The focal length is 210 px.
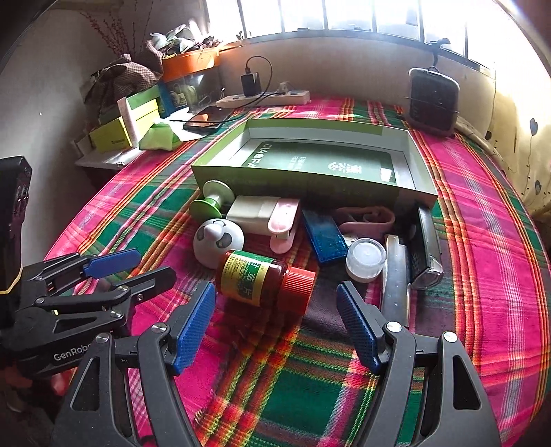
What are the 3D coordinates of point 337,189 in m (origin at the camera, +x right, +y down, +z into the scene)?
(0.052, -0.034, 0.169)

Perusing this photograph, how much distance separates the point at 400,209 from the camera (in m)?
0.158

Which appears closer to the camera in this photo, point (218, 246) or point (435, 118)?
point (218, 246)

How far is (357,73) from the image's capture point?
43.9cm

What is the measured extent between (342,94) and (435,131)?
0.318 metres

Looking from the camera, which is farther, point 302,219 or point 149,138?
point 149,138

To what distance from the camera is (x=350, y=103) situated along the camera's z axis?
17.55 inches

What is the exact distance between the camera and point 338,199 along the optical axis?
174 millimetres

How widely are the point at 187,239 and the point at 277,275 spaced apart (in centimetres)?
10.7

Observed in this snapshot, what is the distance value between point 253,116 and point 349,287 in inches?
16.83

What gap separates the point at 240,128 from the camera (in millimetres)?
283

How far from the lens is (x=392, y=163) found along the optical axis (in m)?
0.228

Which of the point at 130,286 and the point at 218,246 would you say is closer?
the point at 130,286

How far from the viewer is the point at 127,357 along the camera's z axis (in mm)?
55

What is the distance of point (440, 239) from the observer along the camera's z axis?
0.146m

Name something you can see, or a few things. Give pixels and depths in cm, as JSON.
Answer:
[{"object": "open green box", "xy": [309, 179], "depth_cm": 17.1}, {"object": "panda-faced dome", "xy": [218, 242], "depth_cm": 15.3}, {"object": "plaid cloth", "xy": [309, 388], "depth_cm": 9.3}, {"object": "red-capped bottle", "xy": [264, 279], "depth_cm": 11.3}]

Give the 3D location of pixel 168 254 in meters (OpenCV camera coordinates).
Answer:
(-0.095, 0.021, 0.174)

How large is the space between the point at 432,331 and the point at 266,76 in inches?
29.28
